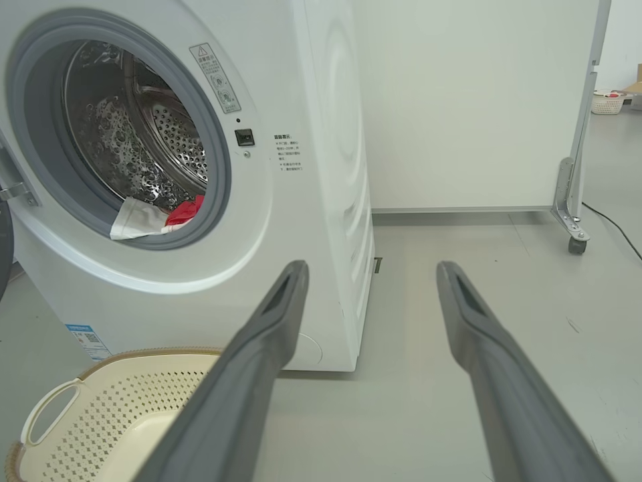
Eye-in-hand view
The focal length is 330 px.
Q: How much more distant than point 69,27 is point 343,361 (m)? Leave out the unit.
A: 0.210
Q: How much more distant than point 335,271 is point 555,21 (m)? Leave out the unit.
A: 0.173
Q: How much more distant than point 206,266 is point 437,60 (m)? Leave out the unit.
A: 0.244
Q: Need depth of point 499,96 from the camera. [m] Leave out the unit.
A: 0.823
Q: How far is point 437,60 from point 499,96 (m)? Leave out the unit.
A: 0.186
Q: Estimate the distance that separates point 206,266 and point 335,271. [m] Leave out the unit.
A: 0.223
